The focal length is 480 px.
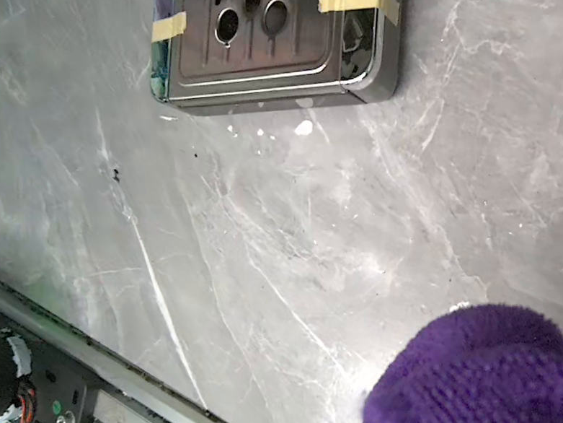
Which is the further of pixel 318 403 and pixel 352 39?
pixel 318 403

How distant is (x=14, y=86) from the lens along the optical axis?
0.560 m

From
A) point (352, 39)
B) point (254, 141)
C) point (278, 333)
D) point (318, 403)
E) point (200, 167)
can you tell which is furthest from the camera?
point (200, 167)

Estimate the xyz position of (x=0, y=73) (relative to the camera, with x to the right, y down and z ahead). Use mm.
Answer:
(-243, -111, 578)

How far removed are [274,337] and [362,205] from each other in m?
0.101

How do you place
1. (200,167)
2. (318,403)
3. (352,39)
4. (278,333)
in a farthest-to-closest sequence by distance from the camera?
1. (200,167)
2. (278,333)
3. (318,403)
4. (352,39)

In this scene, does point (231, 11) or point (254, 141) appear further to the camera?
point (254, 141)

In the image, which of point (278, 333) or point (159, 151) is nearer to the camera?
point (278, 333)

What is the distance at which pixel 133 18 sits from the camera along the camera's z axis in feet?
1.499

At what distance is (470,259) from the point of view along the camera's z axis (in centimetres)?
24.3

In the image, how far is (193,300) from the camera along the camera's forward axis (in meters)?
0.379

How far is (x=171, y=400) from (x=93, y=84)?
251 mm

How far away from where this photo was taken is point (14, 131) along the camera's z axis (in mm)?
554

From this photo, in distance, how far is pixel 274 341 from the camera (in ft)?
1.070

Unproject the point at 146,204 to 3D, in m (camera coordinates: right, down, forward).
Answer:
(-0.094, -0.002, 0.424)

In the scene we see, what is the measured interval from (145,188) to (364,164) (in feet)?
0.641

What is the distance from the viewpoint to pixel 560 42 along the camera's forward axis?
0.227m

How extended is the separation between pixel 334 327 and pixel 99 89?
0.290 m

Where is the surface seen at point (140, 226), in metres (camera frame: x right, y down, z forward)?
(-0.100, 0.014, 0.427)

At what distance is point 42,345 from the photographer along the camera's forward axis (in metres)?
0.469

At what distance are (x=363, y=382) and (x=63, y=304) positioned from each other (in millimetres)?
301

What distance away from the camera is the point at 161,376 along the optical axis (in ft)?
1.286

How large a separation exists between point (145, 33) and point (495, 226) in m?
0.319
